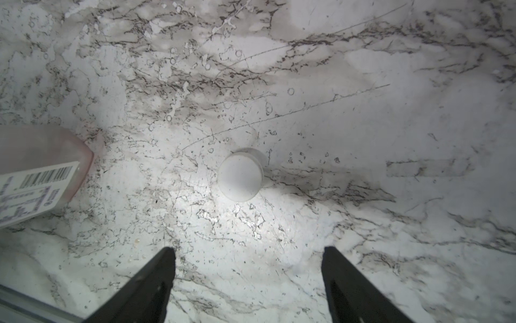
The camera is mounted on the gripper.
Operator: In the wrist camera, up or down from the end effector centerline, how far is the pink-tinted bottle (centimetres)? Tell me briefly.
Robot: Should be 2.8cm up.
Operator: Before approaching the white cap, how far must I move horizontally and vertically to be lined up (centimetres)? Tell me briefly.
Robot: Correction is 1.0cm to the left and 1.1cm up.
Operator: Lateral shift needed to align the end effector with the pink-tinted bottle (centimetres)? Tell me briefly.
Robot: Just about 15.1cm to the left.
